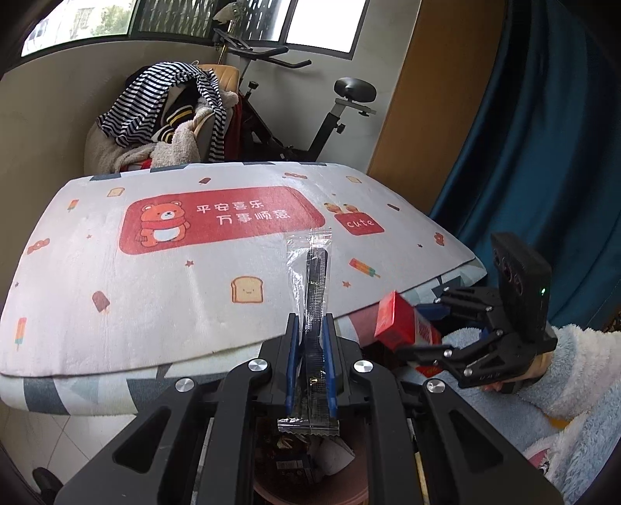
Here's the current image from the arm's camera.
### Camera distance of the surface at (254, 177)? Roughly is fine.
roughly 56 cm

### Camera distance of the surface at (299, 215)? Roughly is fine.
roughly 46 cm

### Camera distance of the surface at (225, 168)? Roughly is fine.
roughly 58 cm

### Camera distance of the surface at (113, 251)? Roughly is fine.
roughly 28 cm

### Camera distance of the surface at (239, 189)? Roughly is fine.
roughly 50 cm

### Camera distance of the surface at (473, 197)? Roughly is fine.
roughly 67 cm

### Let me know the depth of the surface at (145, 256). Roughly is fine.
roughly 29 cm

### How distant is the surface at (113, 251) from the surface at (239, 189)? Roughly is fine.
roughly 30 cm

